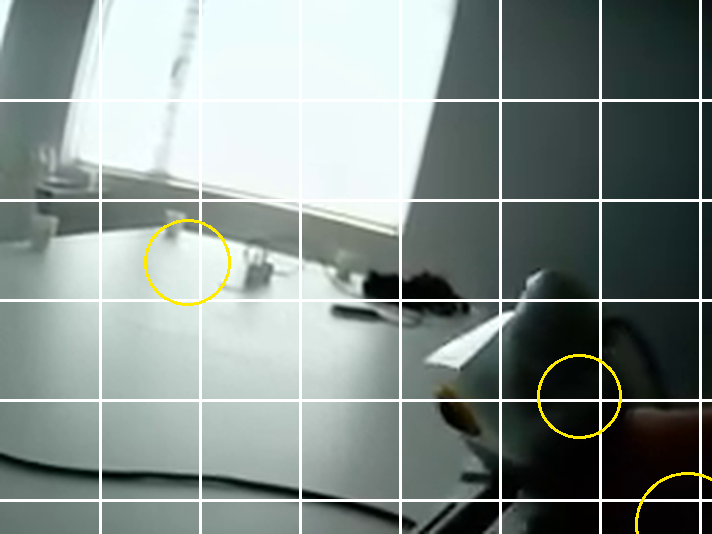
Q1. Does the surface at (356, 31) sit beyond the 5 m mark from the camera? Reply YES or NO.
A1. NO

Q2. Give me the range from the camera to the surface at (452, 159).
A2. 2.36 m

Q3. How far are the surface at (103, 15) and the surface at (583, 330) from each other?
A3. 3.33 m

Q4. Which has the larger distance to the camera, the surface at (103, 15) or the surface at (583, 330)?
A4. the surface at (103, 15)

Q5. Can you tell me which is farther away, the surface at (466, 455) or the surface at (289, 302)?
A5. the surface at (289, 302)

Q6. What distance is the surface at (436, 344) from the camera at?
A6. 1.29 m

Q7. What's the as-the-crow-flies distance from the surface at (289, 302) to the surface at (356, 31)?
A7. 1.65 m

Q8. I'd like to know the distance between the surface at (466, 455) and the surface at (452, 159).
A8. 1.80 m

